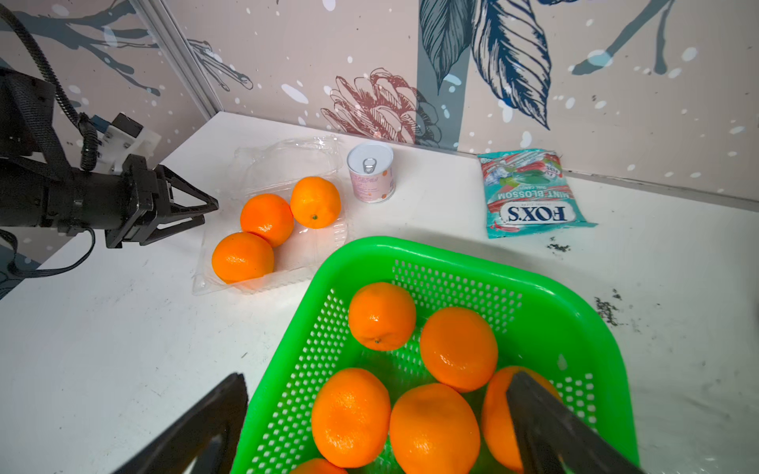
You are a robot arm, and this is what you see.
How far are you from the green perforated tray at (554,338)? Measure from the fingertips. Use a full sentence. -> The gap between the jaw tips and the green perforated tray is about 22.8 centimeters.
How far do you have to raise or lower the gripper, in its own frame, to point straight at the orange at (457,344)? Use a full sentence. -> The up/down offset of the orange at (457,344) from the tool axis, in gripper coordinates, is 11.3 centimeters down.
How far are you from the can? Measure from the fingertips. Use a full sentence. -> The gap between the jaw tips and the can is about 36.3 centimeters.
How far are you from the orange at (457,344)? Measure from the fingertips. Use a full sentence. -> The gap between the jaw tips and the orange at (457,344) is about 18.1 centimeters.
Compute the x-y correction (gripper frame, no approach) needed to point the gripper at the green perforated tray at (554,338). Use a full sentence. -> To center the green perforated tray at (554,338) on the tool axis, the gripper moves 16.4 centimeters right and 10.4 centimeters down.
